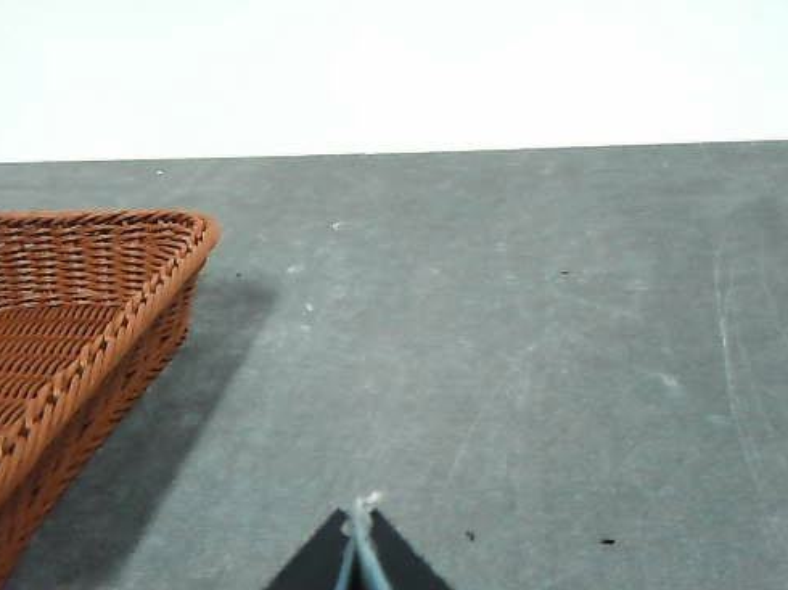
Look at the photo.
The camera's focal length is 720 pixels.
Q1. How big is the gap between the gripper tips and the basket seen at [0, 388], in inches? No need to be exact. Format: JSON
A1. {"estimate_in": 13}

